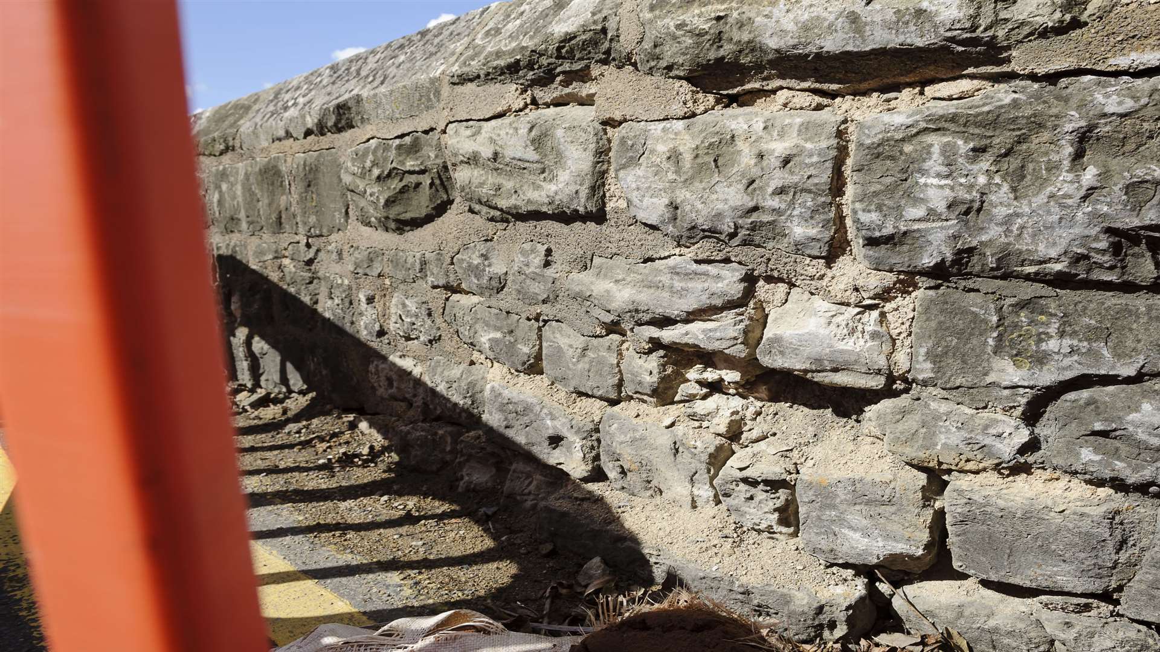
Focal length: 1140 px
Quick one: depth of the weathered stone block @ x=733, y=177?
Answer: 1578 millimetres
